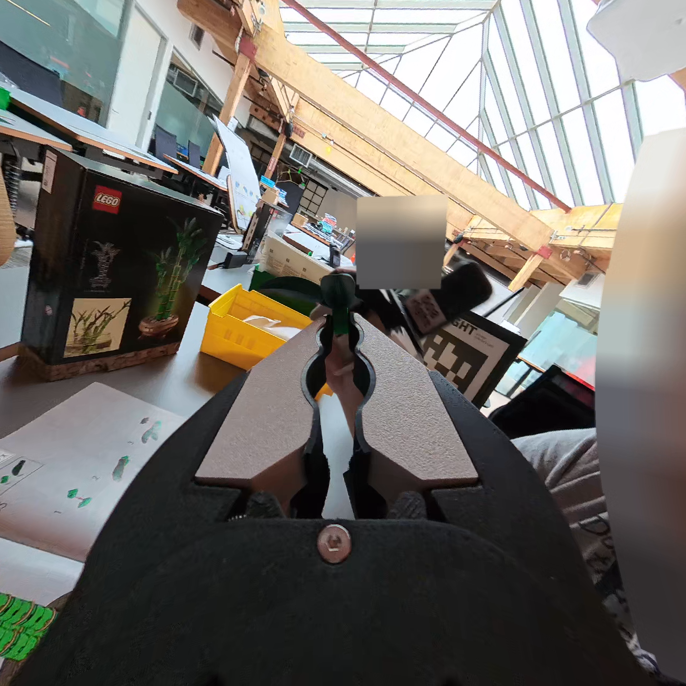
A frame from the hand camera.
- closer to camera (the spot at <81, 89> vs the spot at <44, 378>): The spot at <44, 378>.
- nearest pick (the spot at <235, 342>, the spot at <169, 438>): The spot at <169, 438>.
- the spot at <136, 233> depth value: 35.1 centimeters.
